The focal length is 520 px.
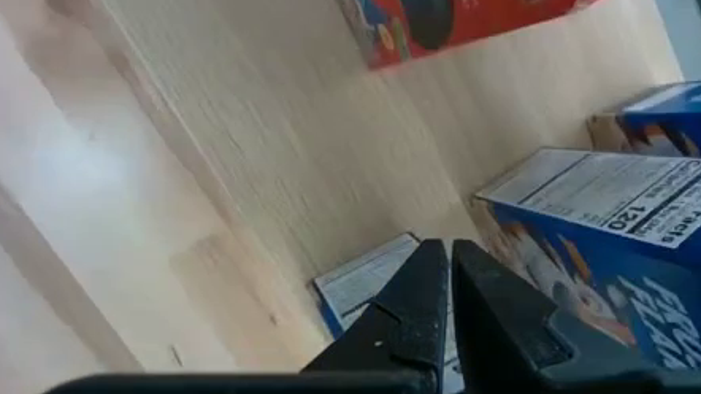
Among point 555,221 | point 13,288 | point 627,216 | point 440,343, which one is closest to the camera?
point 440,343

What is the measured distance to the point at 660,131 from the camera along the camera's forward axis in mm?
175

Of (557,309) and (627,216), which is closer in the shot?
(557,309)

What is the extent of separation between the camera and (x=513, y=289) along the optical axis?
0.079 m

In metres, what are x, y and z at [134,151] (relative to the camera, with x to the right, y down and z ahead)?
(-0.123, -0.026, 0.312)

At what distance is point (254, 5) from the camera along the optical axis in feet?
0.580

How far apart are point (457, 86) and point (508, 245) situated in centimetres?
6.3

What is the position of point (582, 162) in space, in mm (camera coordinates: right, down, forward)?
(79, -12, 170)

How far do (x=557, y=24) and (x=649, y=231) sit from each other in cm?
11.6

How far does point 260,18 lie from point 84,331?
23.1 centimetres

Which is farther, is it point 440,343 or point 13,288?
point 13,288

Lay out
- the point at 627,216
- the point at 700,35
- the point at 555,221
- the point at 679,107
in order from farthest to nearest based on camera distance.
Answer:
the point at 700,35
the point at 679,107
the point at 555,221
the point at 627,216

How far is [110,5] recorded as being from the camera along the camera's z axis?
16.8cm

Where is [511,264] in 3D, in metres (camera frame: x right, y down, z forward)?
(0.061, 0.026, 0.193)

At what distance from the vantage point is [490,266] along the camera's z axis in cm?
9.0

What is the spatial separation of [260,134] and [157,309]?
0.616ft

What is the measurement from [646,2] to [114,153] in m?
0.286

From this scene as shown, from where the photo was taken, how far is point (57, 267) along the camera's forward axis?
1.021ft

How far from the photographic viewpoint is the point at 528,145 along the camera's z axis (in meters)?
0.206

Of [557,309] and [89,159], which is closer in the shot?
[557,309]

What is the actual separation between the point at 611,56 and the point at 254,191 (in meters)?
0.158

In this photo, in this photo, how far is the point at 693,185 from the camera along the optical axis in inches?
4.83

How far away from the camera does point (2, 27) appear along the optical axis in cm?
29.1
